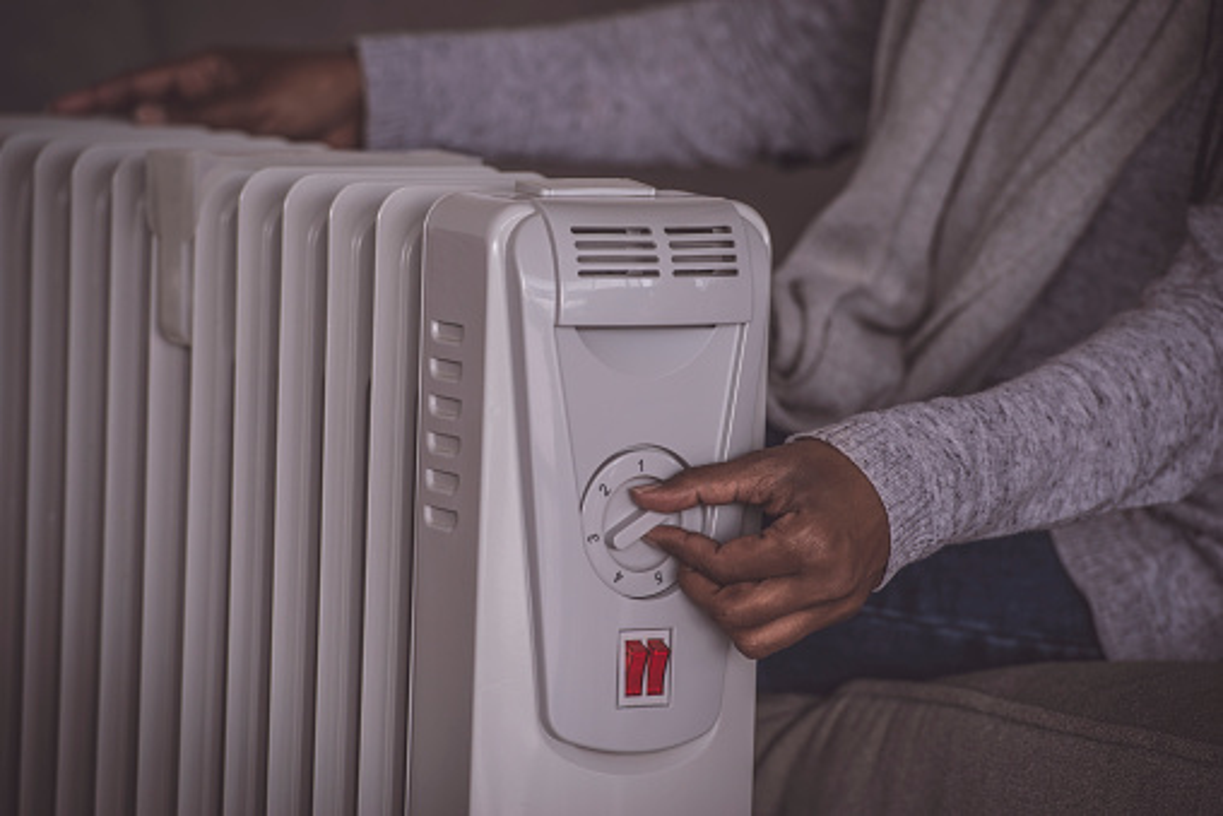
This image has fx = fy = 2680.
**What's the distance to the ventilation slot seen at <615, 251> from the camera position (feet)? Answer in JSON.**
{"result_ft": 4.5}

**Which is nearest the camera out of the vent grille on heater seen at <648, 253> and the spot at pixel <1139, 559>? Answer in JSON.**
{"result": "vent grille on heater seen at <648, 253>"}

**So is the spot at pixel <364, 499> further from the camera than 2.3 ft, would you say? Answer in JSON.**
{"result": true}

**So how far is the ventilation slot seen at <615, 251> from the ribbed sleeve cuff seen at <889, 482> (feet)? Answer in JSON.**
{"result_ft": 0.6}

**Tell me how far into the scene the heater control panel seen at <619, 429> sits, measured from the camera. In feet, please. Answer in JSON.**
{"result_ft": 4.5}

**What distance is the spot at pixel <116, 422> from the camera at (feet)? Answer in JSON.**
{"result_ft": 5.8}

